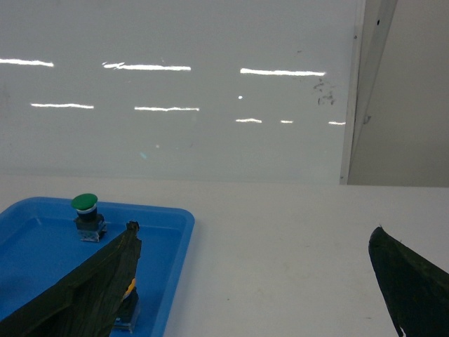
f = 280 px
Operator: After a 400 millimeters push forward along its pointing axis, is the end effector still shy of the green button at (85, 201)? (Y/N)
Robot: N.
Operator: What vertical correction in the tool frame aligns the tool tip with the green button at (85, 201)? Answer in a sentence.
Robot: The up/down move of the end effector in its own frame that lines it up with the green button at (85, 201) is 176 millimeters down.
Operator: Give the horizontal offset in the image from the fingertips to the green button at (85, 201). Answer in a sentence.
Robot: Laterally, the green button at (85, 201) lies away from the gripper tips by 231 millimeters to the left.
